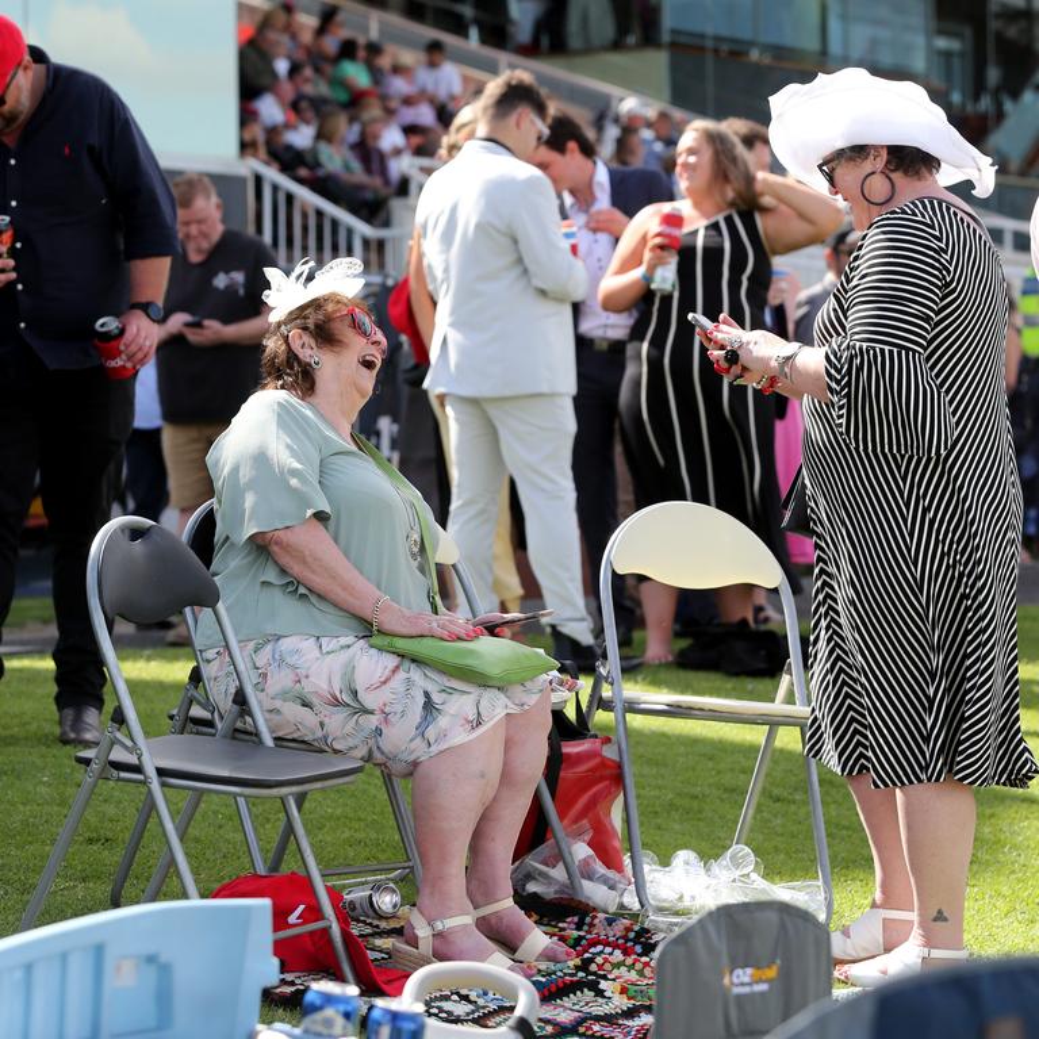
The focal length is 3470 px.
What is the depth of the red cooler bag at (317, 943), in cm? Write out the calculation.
Edges: (211, 895), (408, 975)
Physical size ≈ 41.8 cm
Size in pixels = sqrt((408 - 211)^2 + (975 - 895)^2) = 213 px
Distance from the camera = focal length * physical size / size in pixels = 3470 * 41.8 / 213 = 681.0 cm
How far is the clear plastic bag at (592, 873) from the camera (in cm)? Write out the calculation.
Edges: (516, 864), (630, 887)
Physical size ≈ 27.3 cm
Size in pixels = sqrt((630 - 516)^2 + (887 - 864)^2) = 116 px
Distance from the camera = focal length * physical size / size in pixels = 3470 * 27.3 / 116 = 816.6 cm
